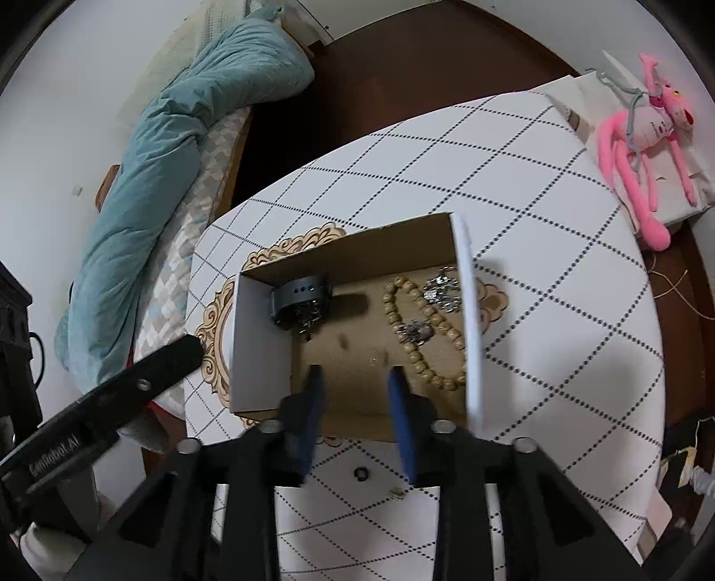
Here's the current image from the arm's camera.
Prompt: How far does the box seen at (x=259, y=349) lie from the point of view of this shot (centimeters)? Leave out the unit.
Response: 22.5

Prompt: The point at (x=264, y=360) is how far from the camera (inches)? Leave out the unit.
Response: 9.0

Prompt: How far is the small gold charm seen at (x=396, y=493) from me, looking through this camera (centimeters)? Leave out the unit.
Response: 18.3

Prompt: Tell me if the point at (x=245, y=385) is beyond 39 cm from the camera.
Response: no

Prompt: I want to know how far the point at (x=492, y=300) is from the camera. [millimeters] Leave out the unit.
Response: 182

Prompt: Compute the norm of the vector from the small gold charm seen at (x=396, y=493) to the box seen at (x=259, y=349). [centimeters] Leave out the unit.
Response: 16.7

